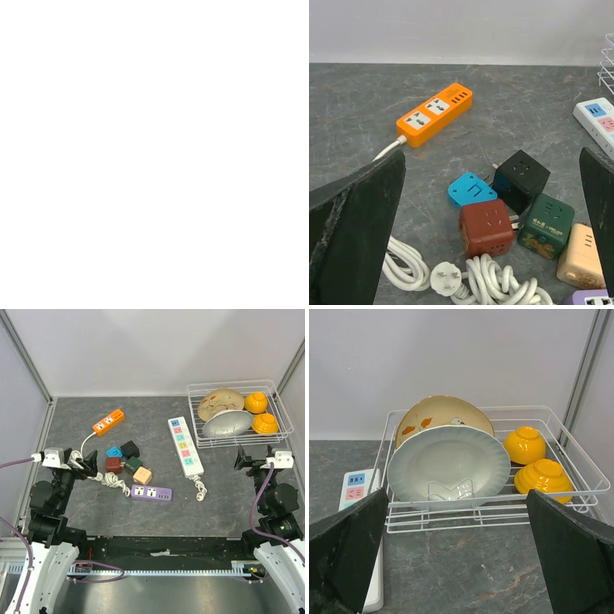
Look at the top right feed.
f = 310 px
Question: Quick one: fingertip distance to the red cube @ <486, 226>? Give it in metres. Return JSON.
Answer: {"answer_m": 0.251}

